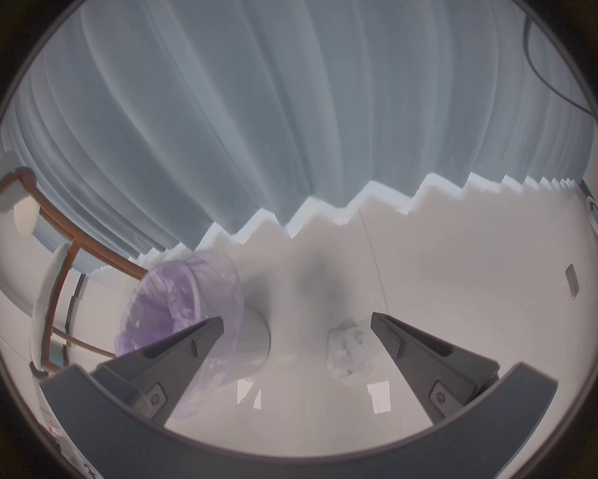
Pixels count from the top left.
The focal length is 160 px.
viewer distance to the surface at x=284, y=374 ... 28.6 cm
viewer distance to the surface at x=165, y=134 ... 25.4 cm
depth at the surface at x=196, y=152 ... 32.7 cm
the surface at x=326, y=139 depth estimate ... 29.3 cm
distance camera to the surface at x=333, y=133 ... 27.2 cm
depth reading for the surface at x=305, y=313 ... 35.1 cm
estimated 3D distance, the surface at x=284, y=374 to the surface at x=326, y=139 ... 50.1 cm
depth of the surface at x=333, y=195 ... 42.8 cm
